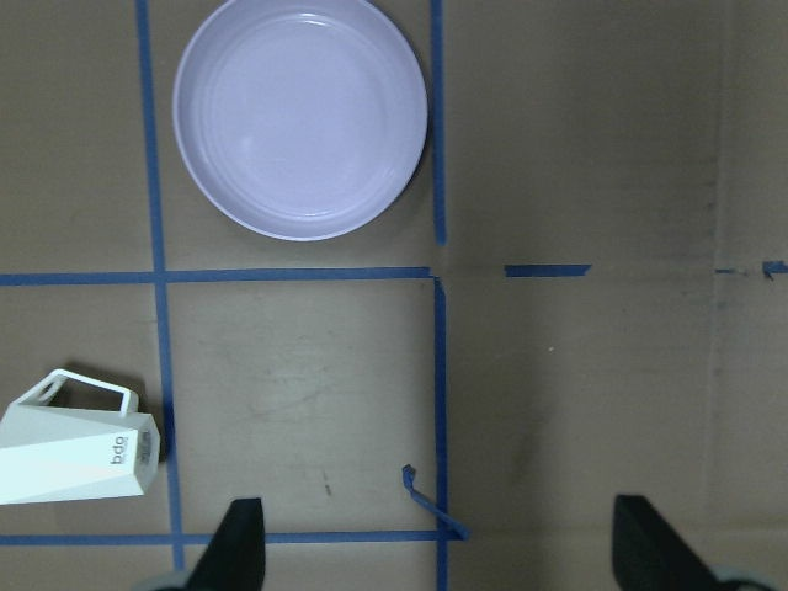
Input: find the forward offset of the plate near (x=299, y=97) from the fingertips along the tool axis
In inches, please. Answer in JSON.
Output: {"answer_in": 12.9}
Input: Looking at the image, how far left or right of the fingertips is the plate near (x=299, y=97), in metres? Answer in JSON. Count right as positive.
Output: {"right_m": -0.093}
